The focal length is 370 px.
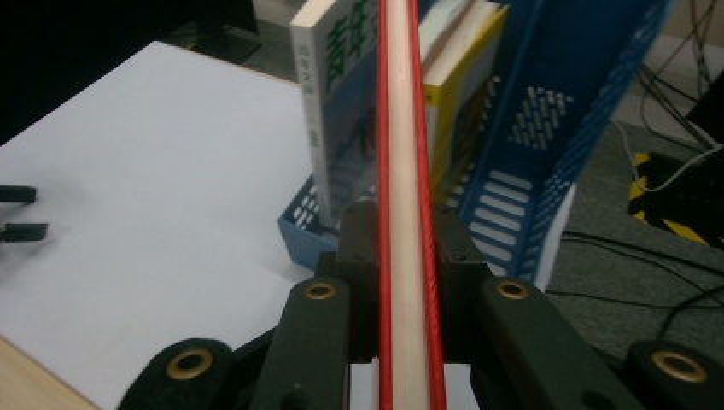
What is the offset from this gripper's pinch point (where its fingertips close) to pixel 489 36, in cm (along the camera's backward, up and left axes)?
(-22.6, 16.1, -10.8)

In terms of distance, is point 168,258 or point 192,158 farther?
point 192,158

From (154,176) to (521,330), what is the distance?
57.0 cm

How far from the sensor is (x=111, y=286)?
43.7cm

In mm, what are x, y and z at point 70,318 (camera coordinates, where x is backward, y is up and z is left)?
(-415, -128, 327)

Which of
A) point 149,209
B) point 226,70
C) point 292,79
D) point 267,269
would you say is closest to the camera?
point 267,269

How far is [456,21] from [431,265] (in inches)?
11.60

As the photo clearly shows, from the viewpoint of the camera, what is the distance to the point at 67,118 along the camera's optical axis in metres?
0.601

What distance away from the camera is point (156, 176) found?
0.527 m

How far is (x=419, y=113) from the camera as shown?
0.096 m

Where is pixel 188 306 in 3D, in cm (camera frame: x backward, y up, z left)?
(-42.0, -11.5, 19.6)

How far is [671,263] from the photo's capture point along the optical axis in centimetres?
111.8

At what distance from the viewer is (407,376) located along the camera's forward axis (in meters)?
0.070

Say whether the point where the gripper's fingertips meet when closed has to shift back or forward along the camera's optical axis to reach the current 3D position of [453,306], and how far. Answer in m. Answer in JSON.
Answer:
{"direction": "back", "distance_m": 0.036}

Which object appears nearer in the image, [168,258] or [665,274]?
[168,258]

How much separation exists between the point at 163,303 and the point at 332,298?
429 mm

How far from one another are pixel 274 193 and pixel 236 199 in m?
0.051

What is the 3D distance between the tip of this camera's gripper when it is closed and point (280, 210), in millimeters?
395

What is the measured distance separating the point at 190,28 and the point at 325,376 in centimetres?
222.0

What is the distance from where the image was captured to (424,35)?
282mm

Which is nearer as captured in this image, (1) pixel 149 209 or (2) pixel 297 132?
(1) pixel 149 209

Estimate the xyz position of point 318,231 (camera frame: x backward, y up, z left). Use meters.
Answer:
(-0.466, -0.033, 0.054)

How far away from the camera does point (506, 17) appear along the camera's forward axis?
1.225 feet

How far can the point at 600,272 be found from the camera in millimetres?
1109

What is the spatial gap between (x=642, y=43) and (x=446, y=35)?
0.146 meters

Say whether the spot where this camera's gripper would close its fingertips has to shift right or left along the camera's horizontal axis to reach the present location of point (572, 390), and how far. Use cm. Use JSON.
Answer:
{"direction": "right", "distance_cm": 1.9}

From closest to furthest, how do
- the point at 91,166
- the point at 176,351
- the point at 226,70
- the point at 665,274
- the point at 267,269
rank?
1. the point at 176,351
2. the point at 267,269
3. the point at 91,166
4. the point at 226,70
5. the point at 665,274
